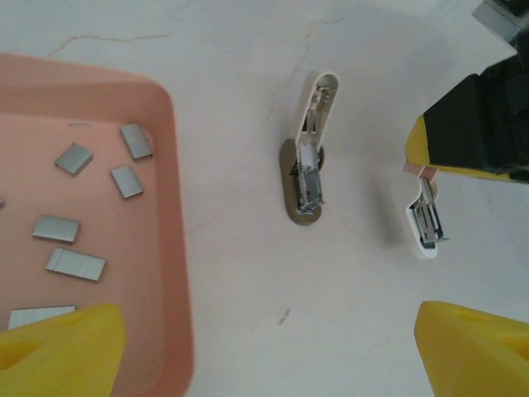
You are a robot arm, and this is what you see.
Question: Up or down in my own frame, to aim at the pink tray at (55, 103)?
Answer: Camera frame says up.

Question: Please say if the pink tray is on the left or right of the tool.
Answer: That's left.

Question: Would the hand remain short of the pink tray following a 0.07 meters forward move along its axis?
Answer: Yes.

